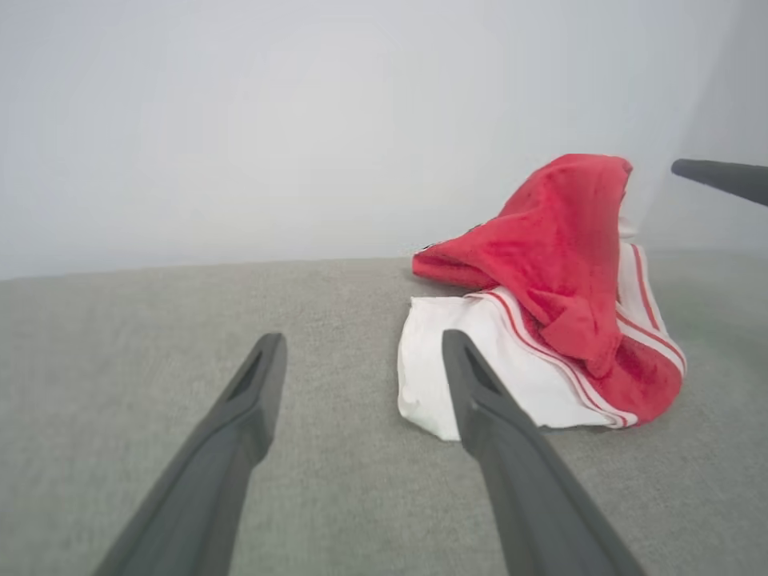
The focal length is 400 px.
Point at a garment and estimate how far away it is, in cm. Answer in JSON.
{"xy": [562, 322], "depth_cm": 25.4}
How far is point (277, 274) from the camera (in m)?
0.354
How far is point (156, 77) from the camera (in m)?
0.405
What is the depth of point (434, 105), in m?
0.485
